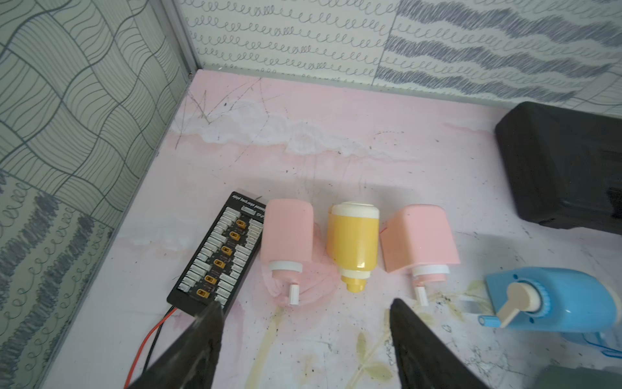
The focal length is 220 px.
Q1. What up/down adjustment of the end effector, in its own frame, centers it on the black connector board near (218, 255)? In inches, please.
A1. 4.1 inches down

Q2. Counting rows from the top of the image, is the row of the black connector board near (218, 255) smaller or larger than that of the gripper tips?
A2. smaller

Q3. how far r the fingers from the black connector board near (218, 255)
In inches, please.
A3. 8.2 inches

